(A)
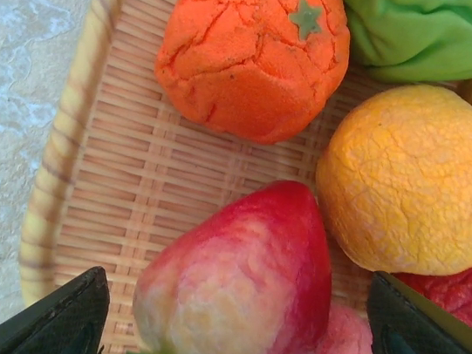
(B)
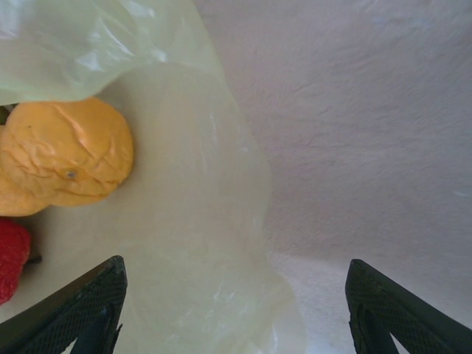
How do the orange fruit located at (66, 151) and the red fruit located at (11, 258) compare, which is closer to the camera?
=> orange fruit
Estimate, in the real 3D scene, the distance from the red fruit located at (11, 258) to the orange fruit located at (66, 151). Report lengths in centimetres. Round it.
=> 11
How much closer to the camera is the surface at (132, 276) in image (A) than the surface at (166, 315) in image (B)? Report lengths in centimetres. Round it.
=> 4
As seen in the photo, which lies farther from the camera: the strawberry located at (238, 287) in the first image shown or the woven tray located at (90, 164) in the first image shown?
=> woven tray
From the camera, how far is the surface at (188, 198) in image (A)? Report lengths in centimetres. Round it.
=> 13
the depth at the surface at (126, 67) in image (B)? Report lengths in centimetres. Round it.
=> 19
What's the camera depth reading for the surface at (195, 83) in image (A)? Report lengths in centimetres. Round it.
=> 10
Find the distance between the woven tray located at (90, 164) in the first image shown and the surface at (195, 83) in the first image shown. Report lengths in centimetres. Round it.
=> 5
